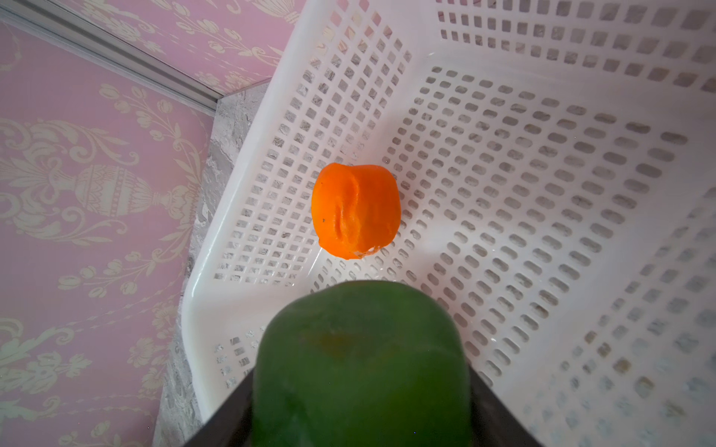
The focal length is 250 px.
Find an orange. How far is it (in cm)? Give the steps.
Location: (356, 199)
Edge pixels: (353, 258), (358, 166)
Size in the image = sqrt((358 - 353)^2 + (258 - 166)^2) = 92 px
Real size: about 6.3 cm
Depth = focal length * real size / size in the image = 250 * 6.3 / 92 = 17.1 cm
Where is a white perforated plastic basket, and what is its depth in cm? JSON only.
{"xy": [533, 112], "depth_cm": 17.8}
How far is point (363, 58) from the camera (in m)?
0.207
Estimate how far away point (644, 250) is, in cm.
14.2
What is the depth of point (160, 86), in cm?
46.0
